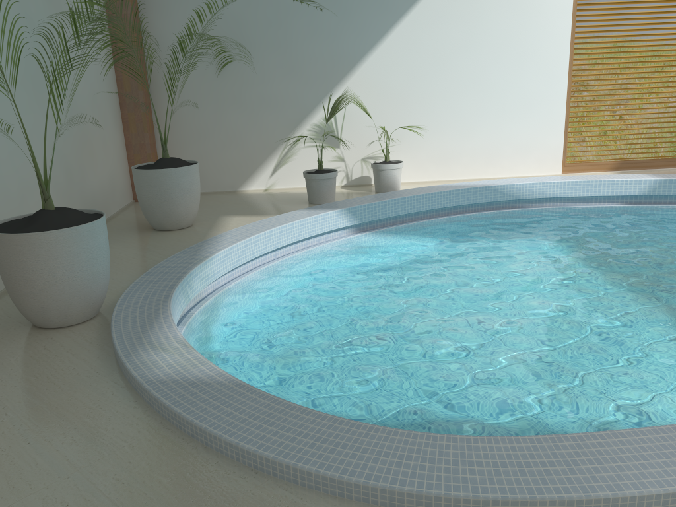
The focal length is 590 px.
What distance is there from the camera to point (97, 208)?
6252 mm

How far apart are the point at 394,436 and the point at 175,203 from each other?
413cm

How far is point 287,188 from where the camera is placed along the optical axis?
7.86 m

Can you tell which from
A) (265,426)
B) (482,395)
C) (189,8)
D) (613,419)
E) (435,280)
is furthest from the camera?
(189,8)

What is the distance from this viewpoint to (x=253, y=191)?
25.8ft

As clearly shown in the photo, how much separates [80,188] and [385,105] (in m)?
3.87

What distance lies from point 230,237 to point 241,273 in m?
0.35

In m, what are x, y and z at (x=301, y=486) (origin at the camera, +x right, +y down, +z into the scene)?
(-0.13, 0.84, 2.12)

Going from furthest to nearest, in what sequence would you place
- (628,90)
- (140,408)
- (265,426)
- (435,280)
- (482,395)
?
(628,90) > (435,280) > (482,395) > (140,408) > (265,426)

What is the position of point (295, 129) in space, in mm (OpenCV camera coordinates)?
(-557, -1628, 7657)

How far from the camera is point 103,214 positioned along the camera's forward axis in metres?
3.75

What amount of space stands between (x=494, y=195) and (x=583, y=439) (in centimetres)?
530

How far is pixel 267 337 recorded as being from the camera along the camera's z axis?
13.1ft

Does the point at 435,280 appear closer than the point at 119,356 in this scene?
No

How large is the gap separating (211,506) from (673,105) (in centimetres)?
1475

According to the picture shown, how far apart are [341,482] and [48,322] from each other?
7.79 ft

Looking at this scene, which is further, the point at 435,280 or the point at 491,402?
the point at 435,280

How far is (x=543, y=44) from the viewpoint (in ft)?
24.6

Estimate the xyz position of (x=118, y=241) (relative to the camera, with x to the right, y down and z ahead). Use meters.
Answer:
(-2.10, -0.11, 5.60)

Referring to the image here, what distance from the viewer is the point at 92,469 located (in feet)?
7.43

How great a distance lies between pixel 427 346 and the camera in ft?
12.3

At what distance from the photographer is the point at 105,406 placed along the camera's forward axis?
271 cm

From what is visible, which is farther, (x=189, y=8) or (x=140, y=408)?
(x=189, y=8)
